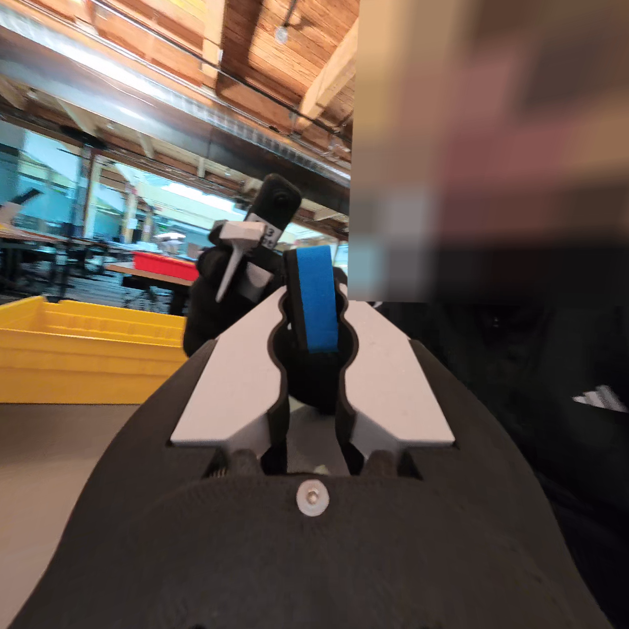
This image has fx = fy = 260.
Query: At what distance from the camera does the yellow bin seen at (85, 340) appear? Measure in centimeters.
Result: I'd estimate 34.7 centimeters.
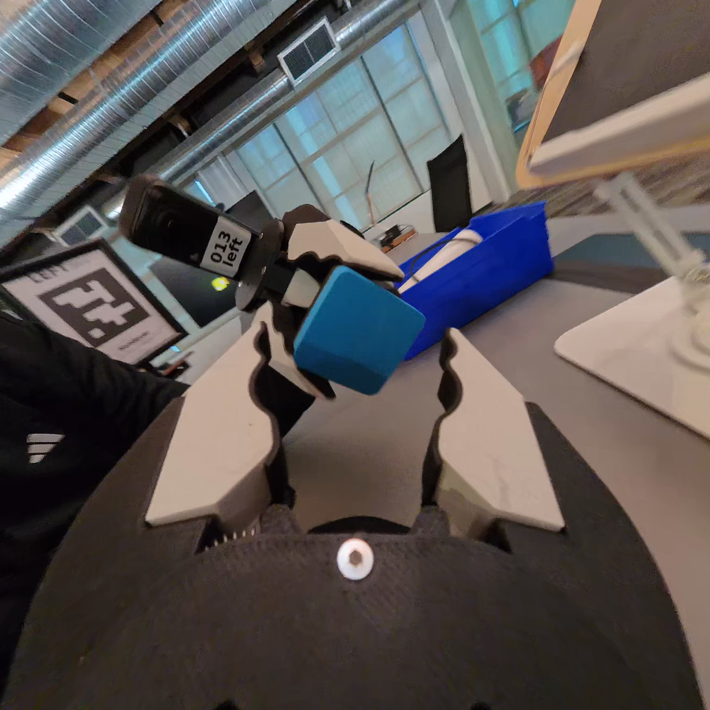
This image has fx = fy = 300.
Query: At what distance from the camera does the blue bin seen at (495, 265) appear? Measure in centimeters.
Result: I'd estimate 43.1 centimeters.
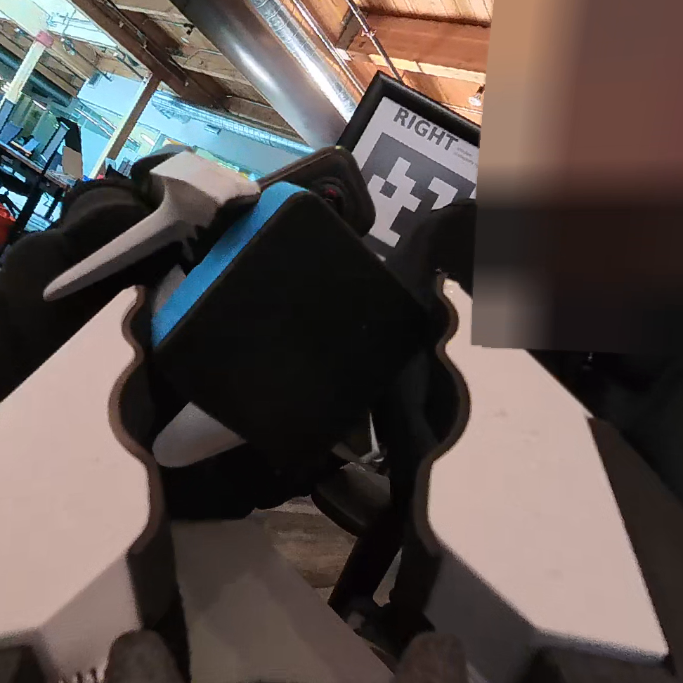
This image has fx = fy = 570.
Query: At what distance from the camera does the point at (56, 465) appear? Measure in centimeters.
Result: I'd estimate 7.7 centimeters.
